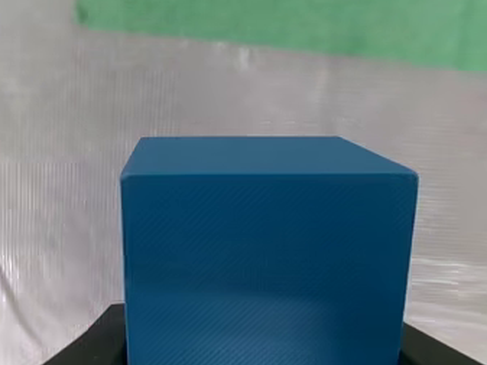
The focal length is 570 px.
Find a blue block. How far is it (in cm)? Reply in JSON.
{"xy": [269, 245], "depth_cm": 7.7}
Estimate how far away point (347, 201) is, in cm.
7.5
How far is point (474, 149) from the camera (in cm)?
15.0
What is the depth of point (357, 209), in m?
0.08
